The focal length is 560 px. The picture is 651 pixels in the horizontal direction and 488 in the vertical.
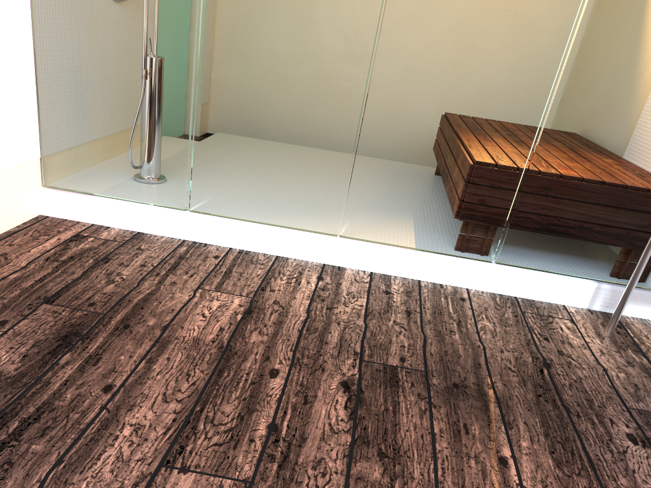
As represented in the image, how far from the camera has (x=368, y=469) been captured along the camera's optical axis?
4.53ft

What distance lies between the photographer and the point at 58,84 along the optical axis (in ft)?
7.64

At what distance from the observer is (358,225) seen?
2.43 meters

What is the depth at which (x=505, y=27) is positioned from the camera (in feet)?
6.75

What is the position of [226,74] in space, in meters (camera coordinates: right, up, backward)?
(-0.39, 0.76, -2.24)

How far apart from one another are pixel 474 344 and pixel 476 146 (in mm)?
787

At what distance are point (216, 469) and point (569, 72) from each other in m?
1.84

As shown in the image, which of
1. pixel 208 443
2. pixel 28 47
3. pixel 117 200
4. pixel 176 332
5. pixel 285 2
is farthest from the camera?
pixel 117 200

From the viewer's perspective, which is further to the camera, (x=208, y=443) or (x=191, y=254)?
(x=191, y=254)

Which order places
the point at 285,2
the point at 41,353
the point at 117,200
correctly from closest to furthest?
the point at 41,353, the point at 285,2, the point at 117,200

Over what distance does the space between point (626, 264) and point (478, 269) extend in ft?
2.00

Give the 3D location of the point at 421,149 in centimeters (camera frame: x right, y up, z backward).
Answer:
(39, 47, -227)

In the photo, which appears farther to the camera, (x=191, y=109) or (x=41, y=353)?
(x=191, y=109)

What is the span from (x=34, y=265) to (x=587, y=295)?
224cm

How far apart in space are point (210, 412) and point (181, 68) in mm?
1427

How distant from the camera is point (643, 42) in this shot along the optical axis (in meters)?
2.02

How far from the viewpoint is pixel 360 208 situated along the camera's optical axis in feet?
7.87

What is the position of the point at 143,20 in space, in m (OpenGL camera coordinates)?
(-0.71, 0.96, -2.19)

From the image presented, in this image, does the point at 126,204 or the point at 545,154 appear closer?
the point at 545,154

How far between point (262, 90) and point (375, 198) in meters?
0.63

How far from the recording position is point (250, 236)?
248 cm

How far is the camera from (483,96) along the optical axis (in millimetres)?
2158

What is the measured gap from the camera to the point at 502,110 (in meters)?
2.17
